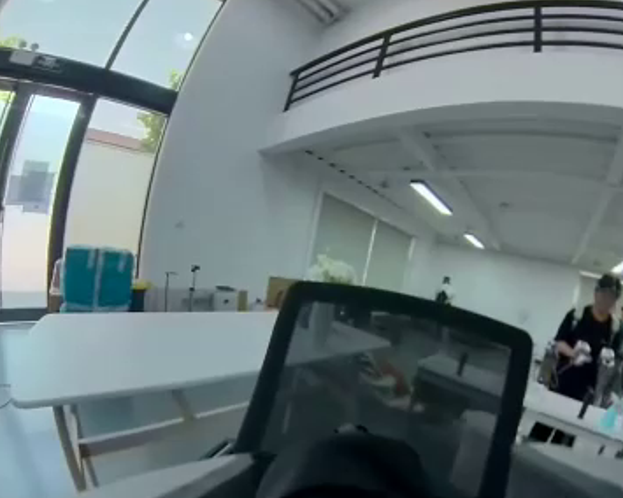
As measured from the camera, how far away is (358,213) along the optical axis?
5.05 meters

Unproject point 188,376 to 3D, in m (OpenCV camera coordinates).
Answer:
(-0.266, 0.245, 0.504)

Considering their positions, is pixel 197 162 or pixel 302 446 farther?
pixel 197 162

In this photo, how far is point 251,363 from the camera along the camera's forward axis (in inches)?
24.20

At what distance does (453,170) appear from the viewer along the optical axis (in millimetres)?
2892

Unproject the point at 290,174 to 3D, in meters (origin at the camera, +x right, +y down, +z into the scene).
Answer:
(-0.321, -1.094, 4.075)

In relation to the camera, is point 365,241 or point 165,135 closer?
point 165,135

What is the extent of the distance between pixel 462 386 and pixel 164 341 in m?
0.74

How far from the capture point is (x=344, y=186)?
4744mm

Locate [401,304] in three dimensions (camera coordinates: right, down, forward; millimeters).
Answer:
(161, 97, 455)

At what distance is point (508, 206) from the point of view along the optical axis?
11.515 feet

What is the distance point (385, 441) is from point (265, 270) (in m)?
3.74

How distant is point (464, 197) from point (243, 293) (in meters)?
3.44

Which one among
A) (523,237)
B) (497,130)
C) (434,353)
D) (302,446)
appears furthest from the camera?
(523,237)

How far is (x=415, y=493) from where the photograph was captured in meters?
0.21

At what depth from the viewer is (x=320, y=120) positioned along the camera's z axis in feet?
9.39

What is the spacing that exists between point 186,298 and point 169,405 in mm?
2512

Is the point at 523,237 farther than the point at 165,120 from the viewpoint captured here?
Yes

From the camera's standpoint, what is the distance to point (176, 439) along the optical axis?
71.7 centimetres

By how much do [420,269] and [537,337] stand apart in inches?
120.08

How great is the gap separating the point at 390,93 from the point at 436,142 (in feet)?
2.85

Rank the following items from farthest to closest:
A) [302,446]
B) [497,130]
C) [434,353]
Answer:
[497,130] > [434,353] > [302,446]

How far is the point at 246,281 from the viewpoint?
3.74m
